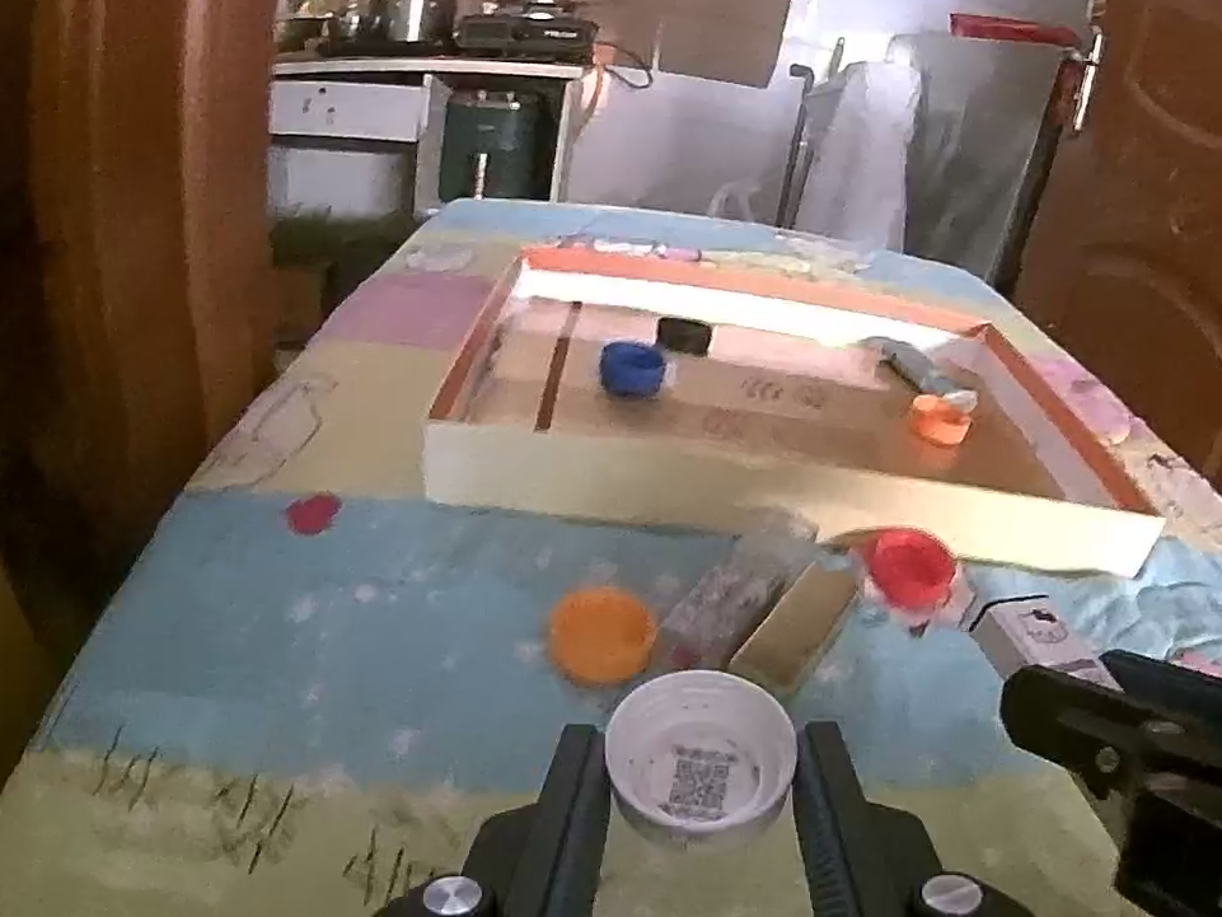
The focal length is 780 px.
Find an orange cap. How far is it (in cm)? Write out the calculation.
Pixel: (600, 632)
Endpoints: (547, 636), (656, 636)
Size in pixels = 656 - 547 = 109 px
Real size ~ 3.1 cm
Depth = focal length * real size / size in pixels = 780 * 3.1 / 109 = 22.2 cm
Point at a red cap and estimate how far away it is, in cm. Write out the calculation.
Pixel: (908, 566)
Endpoints: (874, 532), (945, 603)
Size in pixels = sqrt((945 - 874)**2 + (603 - 532)**2) = 100 px
Real size ~ 3.6 cm
Depth = focal length * real size / size in pixels = 780 * 3.6 / 100 = 28.1 cm
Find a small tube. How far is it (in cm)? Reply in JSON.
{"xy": [921, 369], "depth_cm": 42.3}
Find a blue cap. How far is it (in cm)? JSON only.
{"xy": [632, 369], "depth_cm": 33.6}
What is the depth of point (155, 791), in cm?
15.0
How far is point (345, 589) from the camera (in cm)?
22.4
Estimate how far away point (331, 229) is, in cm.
175.5
